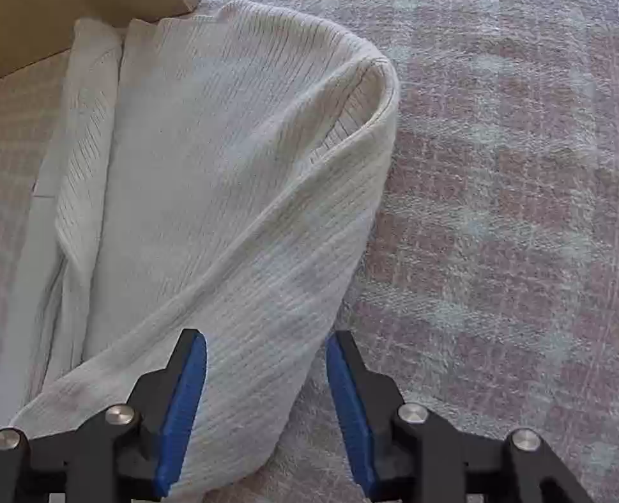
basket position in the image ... Not in this picture
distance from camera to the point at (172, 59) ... 10.0 inches
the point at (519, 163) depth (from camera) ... 6.1 inches
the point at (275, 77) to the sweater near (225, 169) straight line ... 2.4 inches
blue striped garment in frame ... No
